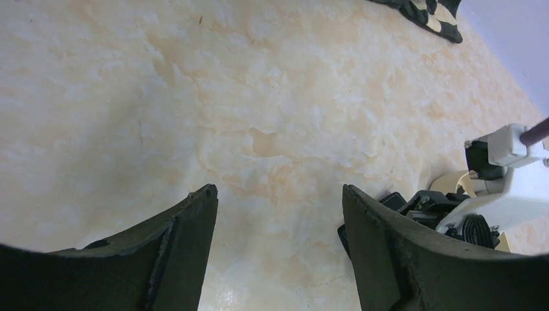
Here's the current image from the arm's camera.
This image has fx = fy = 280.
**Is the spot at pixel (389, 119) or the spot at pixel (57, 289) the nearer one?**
The spot at pixel (57, 289)

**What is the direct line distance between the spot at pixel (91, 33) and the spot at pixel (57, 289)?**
9.4 inches

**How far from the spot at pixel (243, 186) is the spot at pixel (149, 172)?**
3.2 inches

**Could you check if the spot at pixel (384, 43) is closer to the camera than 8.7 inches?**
No

